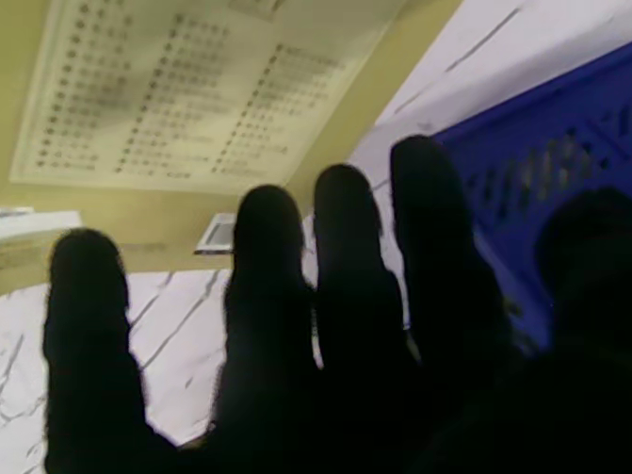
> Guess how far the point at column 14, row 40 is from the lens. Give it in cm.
Around 12.4 centimetres
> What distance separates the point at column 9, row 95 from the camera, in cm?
Around 13.3 centimetres
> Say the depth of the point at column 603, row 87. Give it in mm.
Around 240 millimetres
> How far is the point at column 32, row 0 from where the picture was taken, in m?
Around 0.119 metres
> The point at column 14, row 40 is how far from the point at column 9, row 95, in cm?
Around 1.5 centimetres
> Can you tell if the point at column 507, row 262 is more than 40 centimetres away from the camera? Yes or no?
No
